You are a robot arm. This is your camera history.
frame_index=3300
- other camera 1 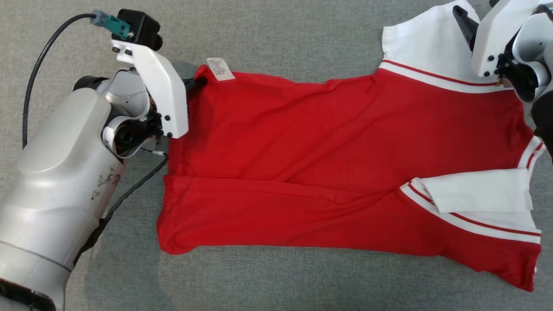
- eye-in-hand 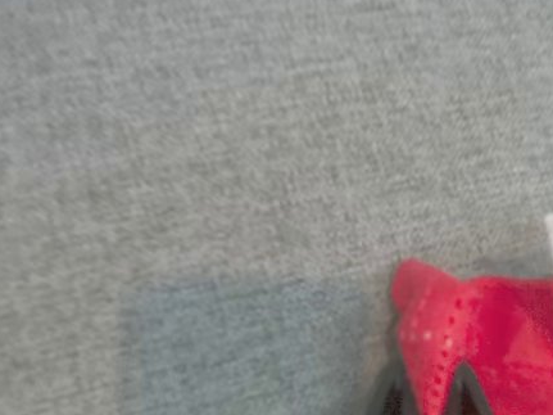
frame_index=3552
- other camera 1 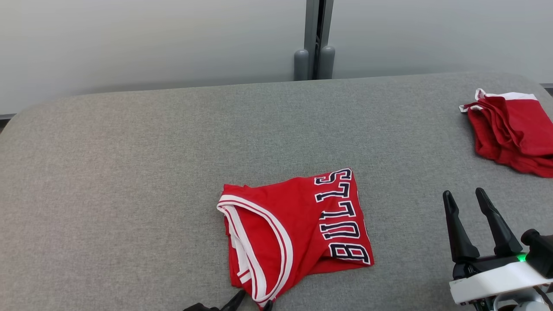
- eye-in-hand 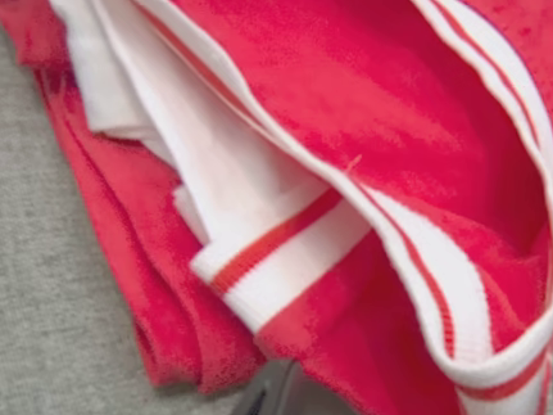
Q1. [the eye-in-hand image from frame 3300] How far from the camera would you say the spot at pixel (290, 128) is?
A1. 11.0 cm

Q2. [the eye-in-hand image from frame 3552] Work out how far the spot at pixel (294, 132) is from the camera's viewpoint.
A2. 12.5 cm

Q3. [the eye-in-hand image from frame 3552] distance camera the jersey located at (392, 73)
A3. 13.9 cm

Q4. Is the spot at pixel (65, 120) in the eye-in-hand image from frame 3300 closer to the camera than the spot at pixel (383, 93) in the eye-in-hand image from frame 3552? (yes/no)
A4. yes

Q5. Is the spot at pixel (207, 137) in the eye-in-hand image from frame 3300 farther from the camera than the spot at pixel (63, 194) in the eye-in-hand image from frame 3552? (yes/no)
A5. no

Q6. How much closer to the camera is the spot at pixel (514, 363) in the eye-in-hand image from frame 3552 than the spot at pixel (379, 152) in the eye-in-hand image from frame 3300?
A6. 2.6 cm

